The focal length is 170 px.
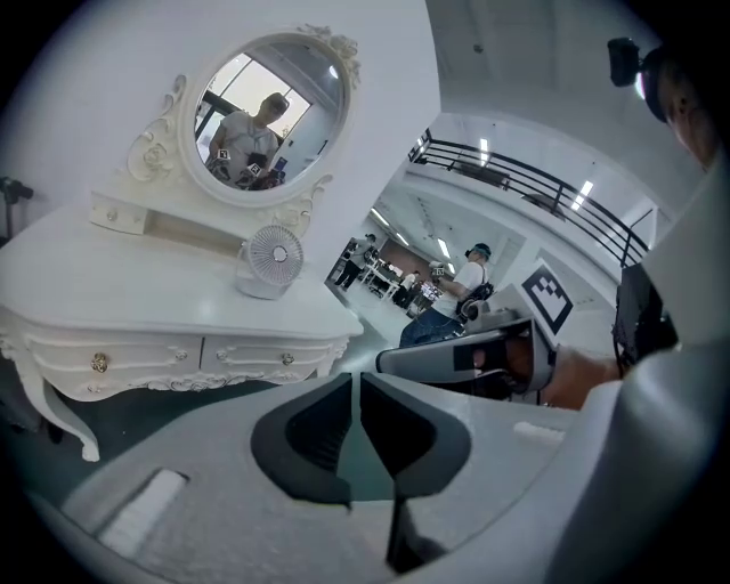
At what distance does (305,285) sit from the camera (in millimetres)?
651

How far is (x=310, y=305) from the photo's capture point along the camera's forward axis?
549 mm

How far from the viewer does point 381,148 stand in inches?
27.19

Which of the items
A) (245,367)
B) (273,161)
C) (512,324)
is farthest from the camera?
(273,161)

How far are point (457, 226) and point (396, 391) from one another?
4.068m

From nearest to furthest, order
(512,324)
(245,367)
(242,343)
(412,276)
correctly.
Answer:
(512,324)
(242,343)
(245,367)
(412,276)

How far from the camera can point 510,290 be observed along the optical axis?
118mm

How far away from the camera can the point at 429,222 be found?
4.071m

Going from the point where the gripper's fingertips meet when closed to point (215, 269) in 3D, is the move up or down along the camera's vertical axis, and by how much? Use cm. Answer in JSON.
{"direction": "up", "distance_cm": 10.7}

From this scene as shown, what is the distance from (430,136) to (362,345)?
434.7 centimetres

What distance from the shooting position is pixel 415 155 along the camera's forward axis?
2.906 meters

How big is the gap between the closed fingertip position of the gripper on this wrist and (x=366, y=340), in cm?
266.0

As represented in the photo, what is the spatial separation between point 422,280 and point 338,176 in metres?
4.516

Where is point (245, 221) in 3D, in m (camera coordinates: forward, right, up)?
(0.505, -0.405, 0.236)

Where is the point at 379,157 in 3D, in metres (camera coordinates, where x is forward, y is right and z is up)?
(0.720, 0.077, 0.648)

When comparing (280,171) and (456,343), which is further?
(280,171)

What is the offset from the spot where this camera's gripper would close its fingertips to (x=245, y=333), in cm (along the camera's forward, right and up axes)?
(18.7, -24.0, -3.2)

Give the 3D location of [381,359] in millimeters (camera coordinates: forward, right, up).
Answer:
(132, 14, -56)

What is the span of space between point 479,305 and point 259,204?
661 millimetres

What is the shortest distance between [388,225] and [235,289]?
4.833 m

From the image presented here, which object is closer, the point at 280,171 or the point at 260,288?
the point at 260,288

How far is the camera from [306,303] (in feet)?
1.749

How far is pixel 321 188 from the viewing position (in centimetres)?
61.7

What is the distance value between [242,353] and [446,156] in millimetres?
4352

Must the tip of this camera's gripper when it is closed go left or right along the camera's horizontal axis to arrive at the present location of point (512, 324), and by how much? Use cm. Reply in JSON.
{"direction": "right", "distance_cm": 10.7}

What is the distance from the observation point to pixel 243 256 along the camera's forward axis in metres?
0.329

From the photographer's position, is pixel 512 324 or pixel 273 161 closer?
pixel 512 324
